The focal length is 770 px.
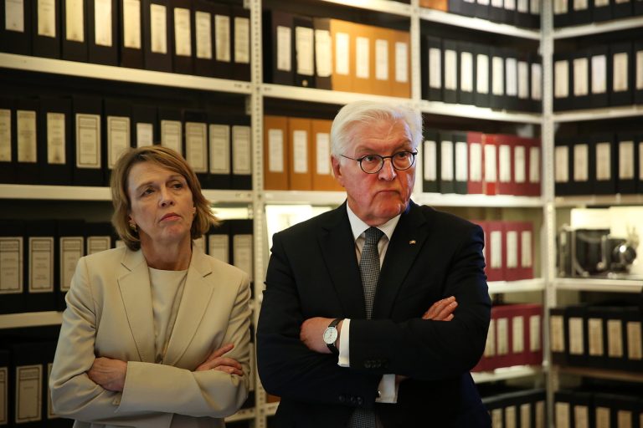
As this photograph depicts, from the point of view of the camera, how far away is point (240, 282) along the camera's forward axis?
2.27 meters

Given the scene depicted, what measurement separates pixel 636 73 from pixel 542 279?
1193mm

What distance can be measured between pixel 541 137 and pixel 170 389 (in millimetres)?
2965

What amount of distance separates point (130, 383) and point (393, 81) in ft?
7.30

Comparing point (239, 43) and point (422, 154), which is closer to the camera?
point (239, 43)

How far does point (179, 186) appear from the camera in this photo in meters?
2.24

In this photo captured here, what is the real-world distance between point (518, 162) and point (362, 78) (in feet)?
3.65

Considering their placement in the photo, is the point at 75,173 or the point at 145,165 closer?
the point at 145,165

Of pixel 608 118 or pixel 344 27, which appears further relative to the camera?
pixel 608 118

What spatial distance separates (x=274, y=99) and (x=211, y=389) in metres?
1.97

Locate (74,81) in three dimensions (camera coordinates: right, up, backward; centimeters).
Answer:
(-103, 55, -322)

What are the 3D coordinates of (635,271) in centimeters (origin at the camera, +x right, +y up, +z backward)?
(165, -30, -407)

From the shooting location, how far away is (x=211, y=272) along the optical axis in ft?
7.39

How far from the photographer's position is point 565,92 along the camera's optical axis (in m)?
4.19

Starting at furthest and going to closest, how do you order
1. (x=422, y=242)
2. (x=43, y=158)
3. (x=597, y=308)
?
1. (x=597, y=308)
2. (x=43, y=158)
3. (x=422, y=242)

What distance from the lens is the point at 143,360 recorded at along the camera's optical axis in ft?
6.95

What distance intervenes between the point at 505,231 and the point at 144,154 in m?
2.47

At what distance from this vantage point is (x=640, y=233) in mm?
4176

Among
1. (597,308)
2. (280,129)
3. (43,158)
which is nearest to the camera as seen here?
(43,158)

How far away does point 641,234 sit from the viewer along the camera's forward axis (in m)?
4.17

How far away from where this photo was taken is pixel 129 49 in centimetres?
299

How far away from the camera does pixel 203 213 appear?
2322 millimetres

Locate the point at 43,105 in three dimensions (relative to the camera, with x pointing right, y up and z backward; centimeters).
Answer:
(-101, 39, -281)
